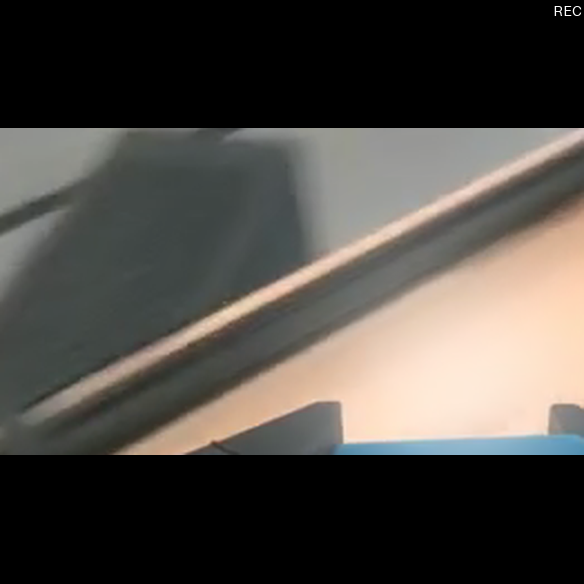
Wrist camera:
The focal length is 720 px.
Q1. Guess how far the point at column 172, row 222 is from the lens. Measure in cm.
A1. 80.1 cm

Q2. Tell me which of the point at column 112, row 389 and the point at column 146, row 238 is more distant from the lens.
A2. the point at column 146, row 238

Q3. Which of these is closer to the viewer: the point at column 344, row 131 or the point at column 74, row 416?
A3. the point at column 74, row 416

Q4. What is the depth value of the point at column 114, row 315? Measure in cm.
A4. 71.4 cm

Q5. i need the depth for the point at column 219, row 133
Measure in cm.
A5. 185.4 cm

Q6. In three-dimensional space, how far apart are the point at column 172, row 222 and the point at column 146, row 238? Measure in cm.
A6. 3.4 cm

